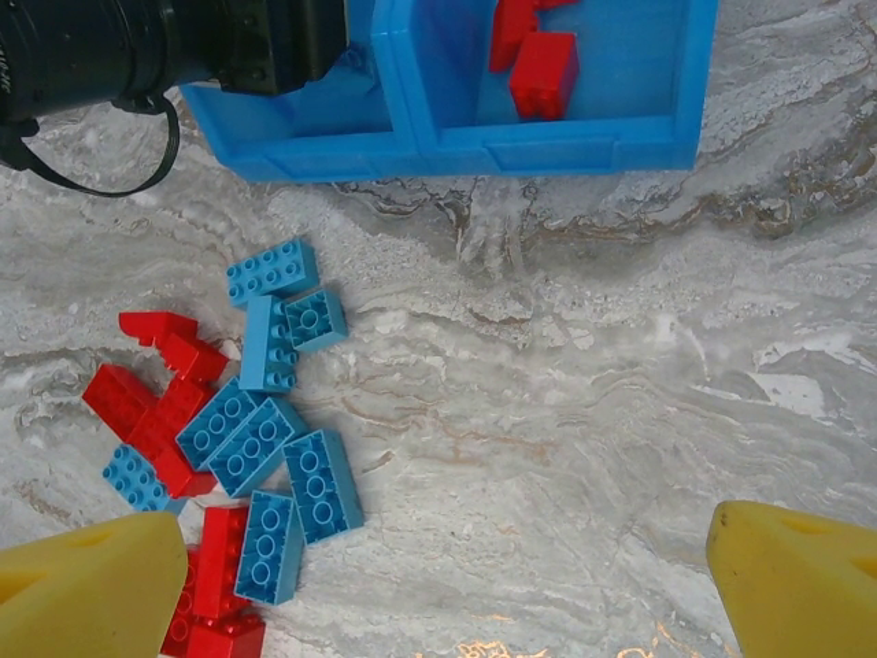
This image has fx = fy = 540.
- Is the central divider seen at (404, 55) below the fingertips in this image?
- No.
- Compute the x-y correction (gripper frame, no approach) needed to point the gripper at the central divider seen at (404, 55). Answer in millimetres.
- Move the gripper 19 mm to the left and 83 mm up.
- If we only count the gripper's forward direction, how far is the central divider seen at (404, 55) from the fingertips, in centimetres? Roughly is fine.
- Still 24 cm.
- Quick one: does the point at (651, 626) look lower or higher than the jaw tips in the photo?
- In the photo, the point at (651, 626) appears lower than the jaw tips.
